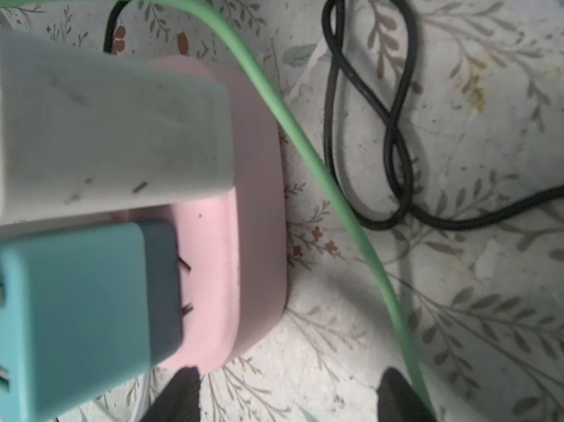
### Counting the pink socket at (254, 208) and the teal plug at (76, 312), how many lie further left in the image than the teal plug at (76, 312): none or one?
none

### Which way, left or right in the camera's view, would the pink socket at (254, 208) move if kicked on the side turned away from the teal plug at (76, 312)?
left

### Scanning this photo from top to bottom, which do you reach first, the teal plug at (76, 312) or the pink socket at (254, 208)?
the pink socket

